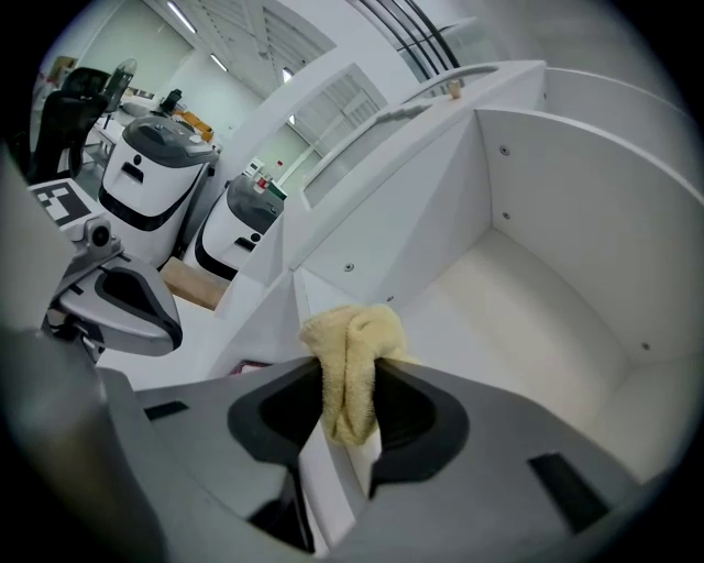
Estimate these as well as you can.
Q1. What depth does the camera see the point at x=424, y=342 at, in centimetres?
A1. 28.9 centimetres, roughly.

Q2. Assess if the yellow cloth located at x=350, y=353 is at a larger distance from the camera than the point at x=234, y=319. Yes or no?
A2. No.

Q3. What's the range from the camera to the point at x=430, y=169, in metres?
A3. Approximately 0.167 metres.

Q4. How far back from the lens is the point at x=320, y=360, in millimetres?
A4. The point at x=320, y=360 sits about 93 millimetres away.

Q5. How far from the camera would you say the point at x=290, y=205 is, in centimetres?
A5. About 32.2 centimetres from the camera.

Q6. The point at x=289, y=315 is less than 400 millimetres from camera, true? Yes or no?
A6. Yes.

